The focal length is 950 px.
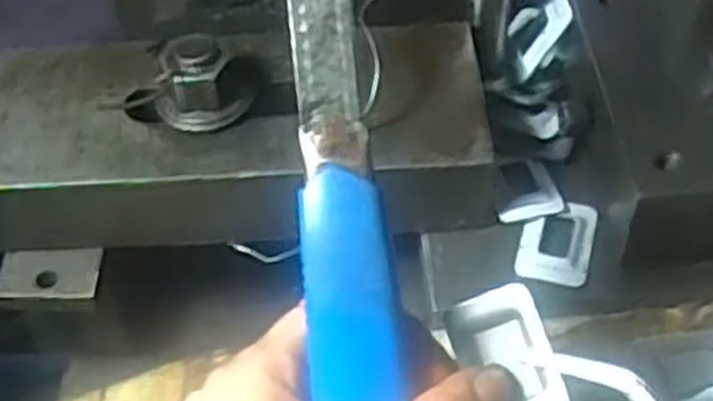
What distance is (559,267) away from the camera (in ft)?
1.19

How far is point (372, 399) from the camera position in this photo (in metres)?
0.26

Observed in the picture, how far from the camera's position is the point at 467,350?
0.28m

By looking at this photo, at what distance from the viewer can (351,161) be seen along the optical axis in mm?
264

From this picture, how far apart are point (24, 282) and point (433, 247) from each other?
16.2 cm

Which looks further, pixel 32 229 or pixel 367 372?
pixel 32 229

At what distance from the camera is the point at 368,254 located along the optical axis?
0.26m

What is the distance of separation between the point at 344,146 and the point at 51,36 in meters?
1.39

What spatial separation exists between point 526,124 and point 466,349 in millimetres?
151

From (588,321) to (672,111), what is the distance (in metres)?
0.08

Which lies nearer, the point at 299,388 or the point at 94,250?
the point at 299,388

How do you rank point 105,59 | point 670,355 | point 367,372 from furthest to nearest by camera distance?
1. point 105,59
2. point 670,355
3. point 367,372

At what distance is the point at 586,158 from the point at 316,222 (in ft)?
0.57

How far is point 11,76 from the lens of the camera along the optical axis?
383 mm

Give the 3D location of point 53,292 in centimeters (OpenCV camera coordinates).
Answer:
(-11.8, 3.6, 36.3)

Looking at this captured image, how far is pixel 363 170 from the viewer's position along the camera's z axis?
263 millimetres

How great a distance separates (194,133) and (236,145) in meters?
0.02

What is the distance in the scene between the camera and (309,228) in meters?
0.26

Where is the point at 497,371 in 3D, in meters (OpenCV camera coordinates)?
(0.040, 0.049, 0.274)

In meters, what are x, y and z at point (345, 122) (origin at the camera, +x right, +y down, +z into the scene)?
(-0.003, -0.022, 0.268)

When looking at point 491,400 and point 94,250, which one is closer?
point 491,400

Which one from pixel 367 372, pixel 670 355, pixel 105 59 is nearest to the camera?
pixel 367 372

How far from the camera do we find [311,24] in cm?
26.8
